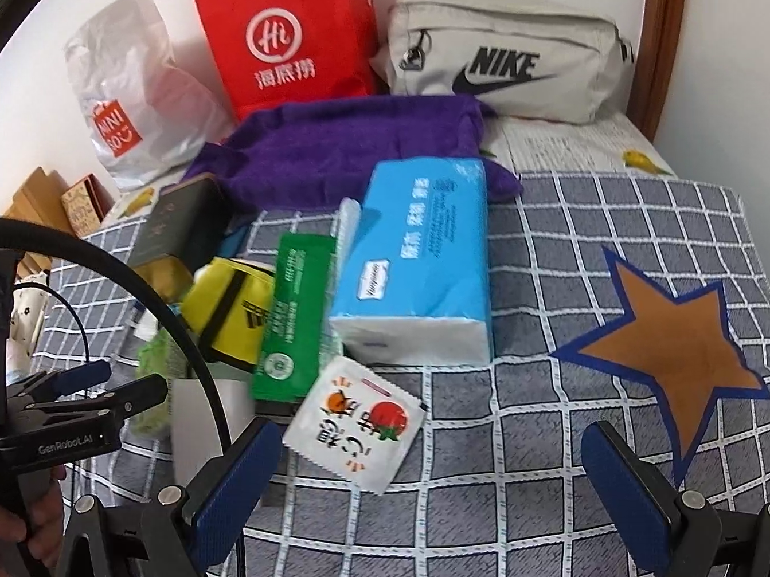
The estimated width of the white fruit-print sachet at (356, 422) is 0.066 meters.
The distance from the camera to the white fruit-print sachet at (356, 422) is 0.188 meters.
